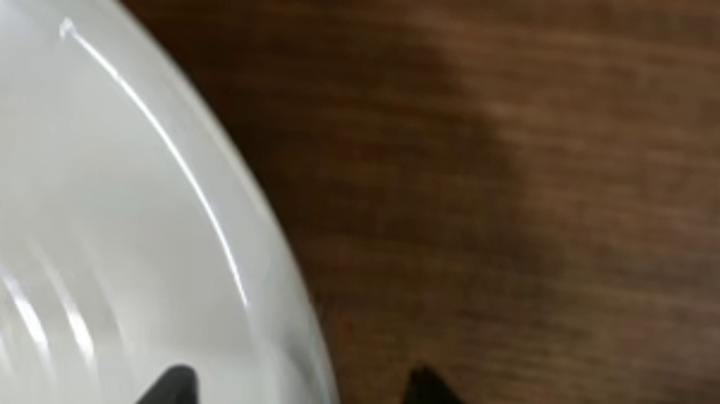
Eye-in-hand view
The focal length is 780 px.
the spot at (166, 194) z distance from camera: 11 centimetres
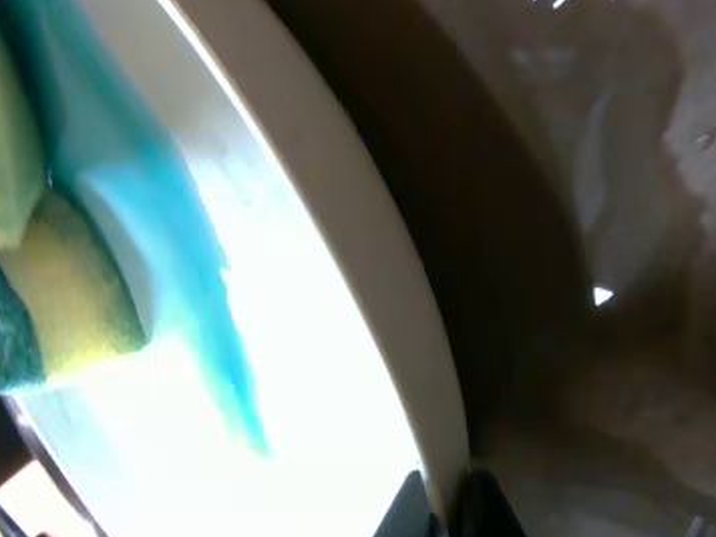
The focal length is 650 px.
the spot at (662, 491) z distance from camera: 8 centimetres
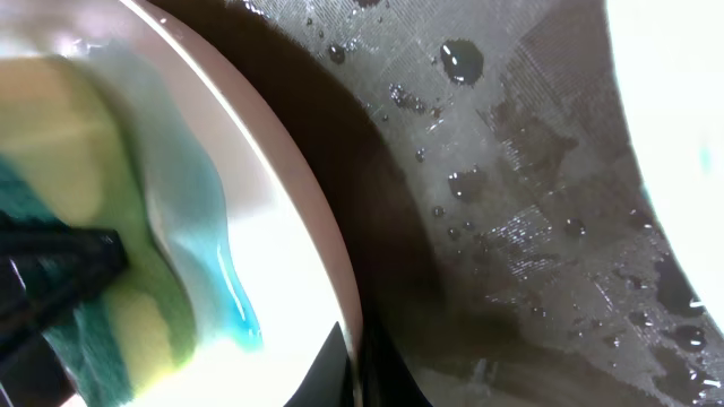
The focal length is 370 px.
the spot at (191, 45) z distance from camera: 9 centimetres
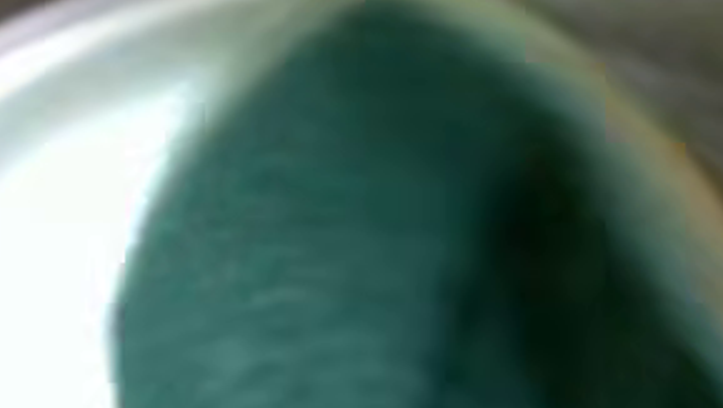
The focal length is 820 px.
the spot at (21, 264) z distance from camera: 9 centimetres
